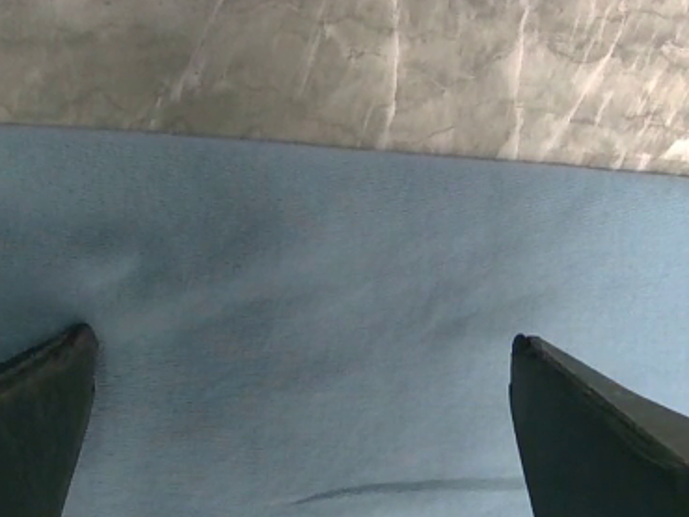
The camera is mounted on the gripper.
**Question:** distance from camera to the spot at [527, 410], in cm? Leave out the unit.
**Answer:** 13.6

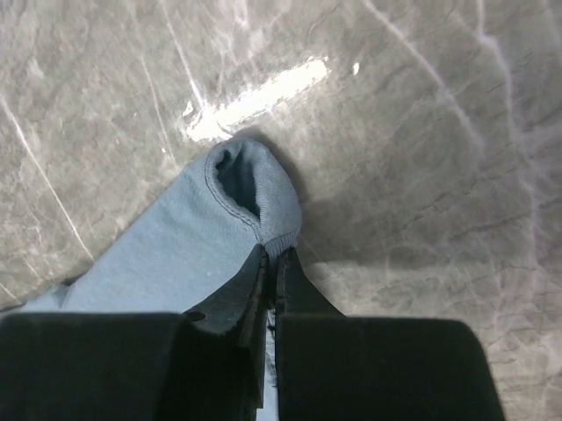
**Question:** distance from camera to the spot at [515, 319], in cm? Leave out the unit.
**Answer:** 12.7

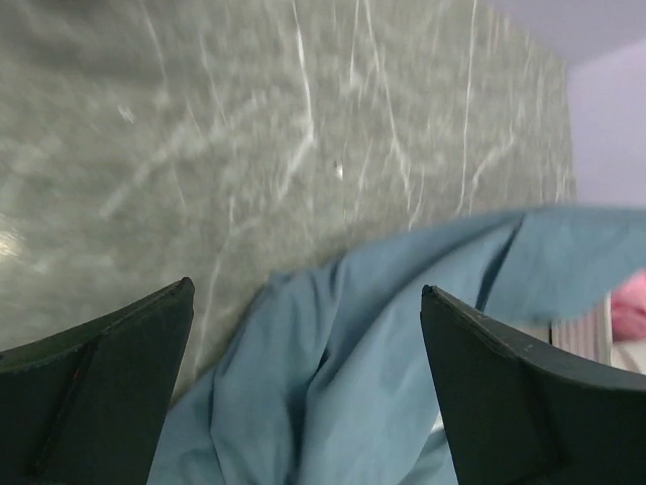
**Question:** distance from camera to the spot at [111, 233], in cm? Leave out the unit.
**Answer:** 23.3

